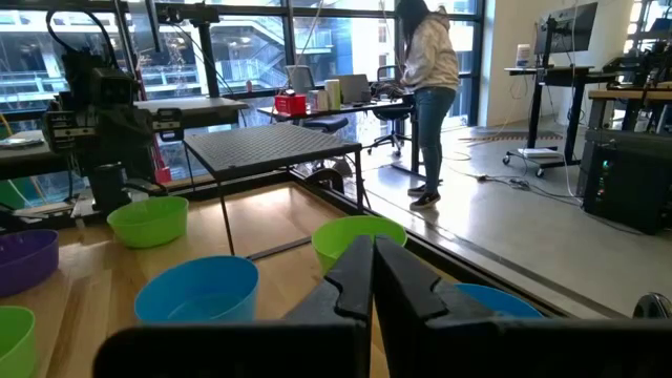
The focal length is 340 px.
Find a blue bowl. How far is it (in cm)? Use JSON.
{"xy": [204, 292], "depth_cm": 39.5}
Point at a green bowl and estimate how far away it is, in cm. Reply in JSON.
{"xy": [334, 236], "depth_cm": 47.4}
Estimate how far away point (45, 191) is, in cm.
259.3
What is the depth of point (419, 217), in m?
2.699
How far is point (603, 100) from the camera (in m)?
2.518
